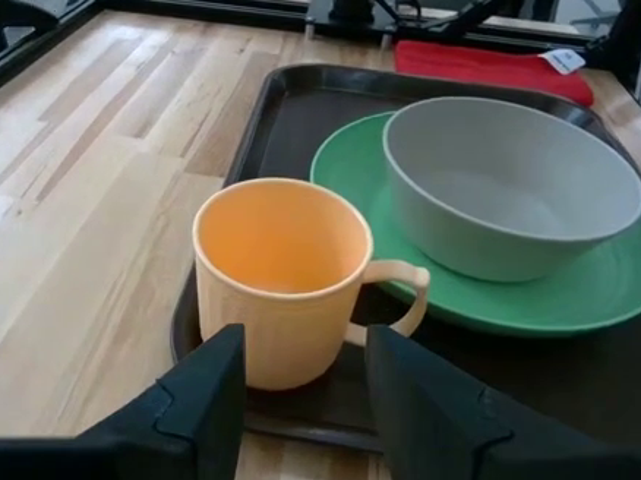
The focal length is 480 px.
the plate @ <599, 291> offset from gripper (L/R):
Right 21.1 cm.
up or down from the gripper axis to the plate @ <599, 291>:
Down.
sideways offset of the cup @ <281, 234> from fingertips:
Left 0.4 cm.
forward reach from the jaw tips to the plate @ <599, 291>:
19.6 cm.
